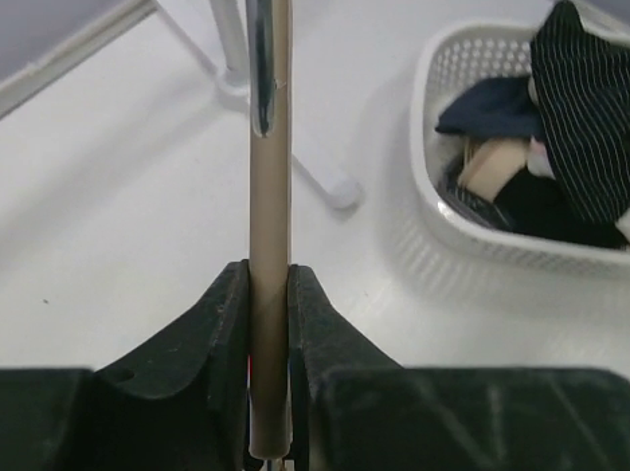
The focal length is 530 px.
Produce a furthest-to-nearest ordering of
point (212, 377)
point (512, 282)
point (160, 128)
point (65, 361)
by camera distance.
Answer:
point (160, 128) > point (512, 282) > point (65, 361) > point (212, 377)

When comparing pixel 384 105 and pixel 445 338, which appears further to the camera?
pixel 384 105

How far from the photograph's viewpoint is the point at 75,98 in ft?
1.830

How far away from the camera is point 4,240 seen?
0.485 meters

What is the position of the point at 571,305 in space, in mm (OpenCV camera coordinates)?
(230, 62, 483)

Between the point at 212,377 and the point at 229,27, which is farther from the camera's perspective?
the point at 229,27

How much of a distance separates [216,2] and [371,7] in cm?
26.1

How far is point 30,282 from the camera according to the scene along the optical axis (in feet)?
1.540

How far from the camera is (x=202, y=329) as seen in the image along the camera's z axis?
95 millimetres

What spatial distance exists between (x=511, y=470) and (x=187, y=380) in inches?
1.85

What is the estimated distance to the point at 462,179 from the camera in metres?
0.471

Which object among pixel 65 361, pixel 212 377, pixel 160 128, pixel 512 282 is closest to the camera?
pixel 212 377

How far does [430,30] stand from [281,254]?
1.851ft

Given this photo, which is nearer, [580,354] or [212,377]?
[212,377]

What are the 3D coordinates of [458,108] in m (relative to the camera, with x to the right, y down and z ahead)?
(0.130, -0.116, 0.478)

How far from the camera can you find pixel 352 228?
1.659 feet

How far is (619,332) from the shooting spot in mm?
474

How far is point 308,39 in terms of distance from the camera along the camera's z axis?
604 mm

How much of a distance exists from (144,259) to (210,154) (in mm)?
127

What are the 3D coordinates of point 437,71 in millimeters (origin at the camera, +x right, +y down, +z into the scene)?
(120, -162, 518)

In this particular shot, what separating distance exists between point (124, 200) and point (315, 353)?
18.41 inches

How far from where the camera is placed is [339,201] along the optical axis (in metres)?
0.496
